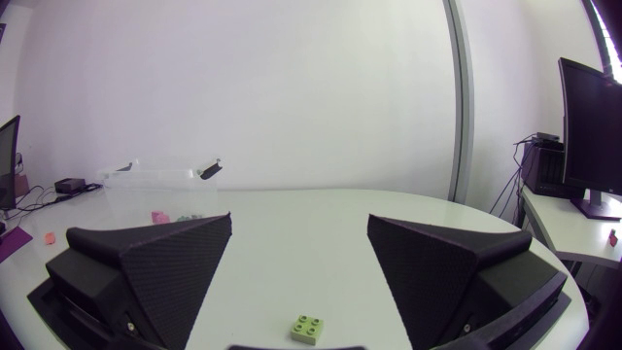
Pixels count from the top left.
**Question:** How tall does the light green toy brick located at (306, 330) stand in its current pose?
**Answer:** 23 millimeters

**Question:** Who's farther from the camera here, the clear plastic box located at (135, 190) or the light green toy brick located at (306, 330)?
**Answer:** the clear plastic box

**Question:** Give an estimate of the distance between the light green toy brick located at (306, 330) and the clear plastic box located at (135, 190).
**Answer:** 387 millimeters

